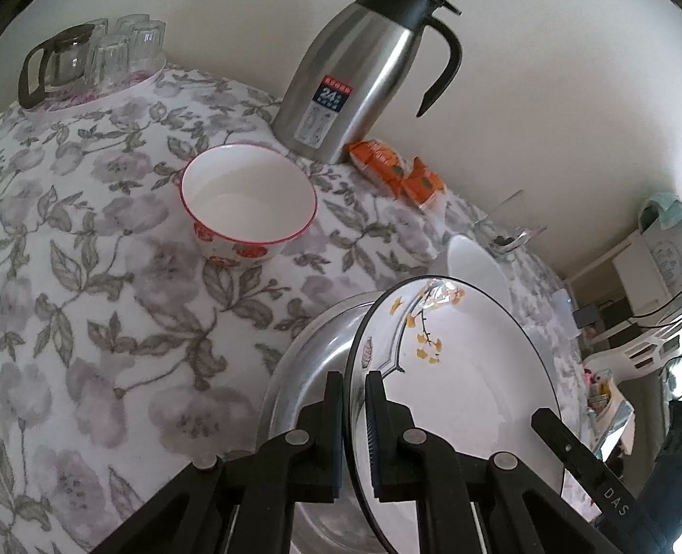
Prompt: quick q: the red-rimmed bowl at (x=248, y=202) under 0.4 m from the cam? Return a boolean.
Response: true

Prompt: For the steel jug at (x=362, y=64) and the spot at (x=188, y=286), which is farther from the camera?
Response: I think the steel jug at (x=362, y=64).

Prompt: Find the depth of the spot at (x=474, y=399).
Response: I'd say 0.176 m.

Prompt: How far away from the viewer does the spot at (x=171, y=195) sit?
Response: It's roughly 0.248 m from the lens.

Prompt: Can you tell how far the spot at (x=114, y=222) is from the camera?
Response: The depth is 0.207 m.

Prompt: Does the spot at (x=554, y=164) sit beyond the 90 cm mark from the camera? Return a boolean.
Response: false

